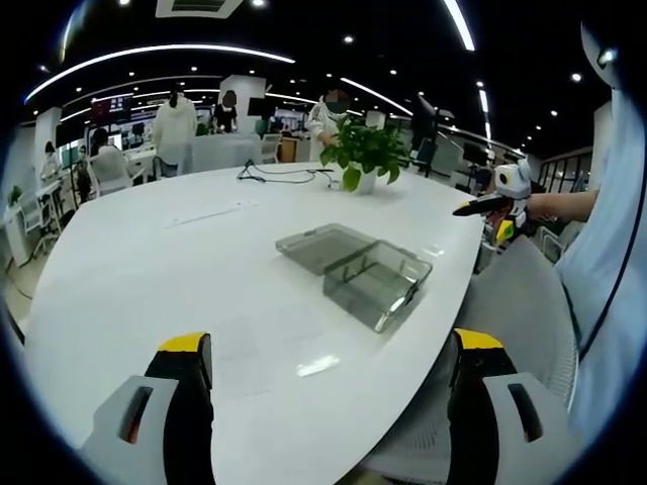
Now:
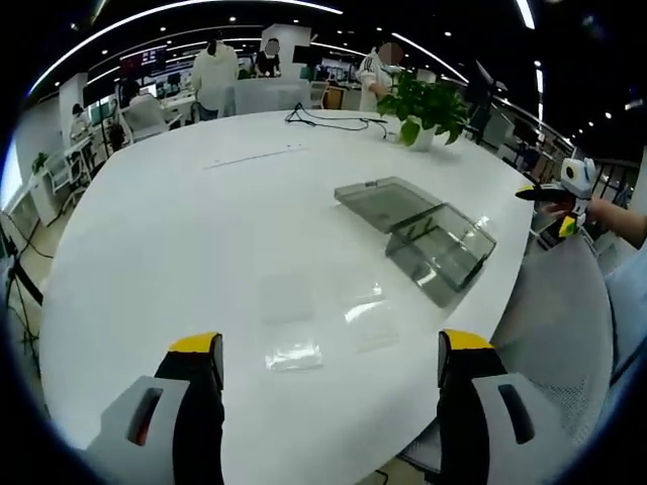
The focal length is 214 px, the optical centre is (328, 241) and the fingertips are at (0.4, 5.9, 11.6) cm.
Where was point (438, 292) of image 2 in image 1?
[375, 320]
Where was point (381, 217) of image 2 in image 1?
[318, 262]
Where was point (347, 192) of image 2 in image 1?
[287, 243]
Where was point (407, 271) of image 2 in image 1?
[344, 306]
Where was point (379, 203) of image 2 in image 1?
[317, 249]
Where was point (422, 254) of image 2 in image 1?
[358, 289]
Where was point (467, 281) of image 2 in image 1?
[403, 306]
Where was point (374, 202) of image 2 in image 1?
[312, 249]
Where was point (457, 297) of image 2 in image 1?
[396, 321]
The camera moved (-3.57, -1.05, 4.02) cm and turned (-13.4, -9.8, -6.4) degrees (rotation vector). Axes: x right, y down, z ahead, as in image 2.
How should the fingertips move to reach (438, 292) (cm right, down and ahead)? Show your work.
Match in image 1: (375, 320)
Lens distortion: too large to triangulate
Depth by eye: about 22.6 cm
Right of the camera: about 13.1 cm
Down from the camera: about 6.2 cm
From the fingertips = (right, down, depth) - fingertips = (13.1, 6.2, 22.6) - (0.4, 5.9, 11.6) = (12.7, 0.3, 11.0) cm
Between the fingers? no
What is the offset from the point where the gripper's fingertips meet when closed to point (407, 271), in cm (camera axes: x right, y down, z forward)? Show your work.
Match in image 1: (344, 306)
Lens distortion: too large to triangulate
Depth by eye: about 26.0 cm
Right of the camera: about 10.2 cm
Down from the camera: about 3.9 cm
From the fingertips = (right, down, depth) - fingertips = (10.2, 3.9, 26.0) - (0.4, 5.9, 11.6) = (9.8, -2.0, 14.4) cm
Between the fingers? no
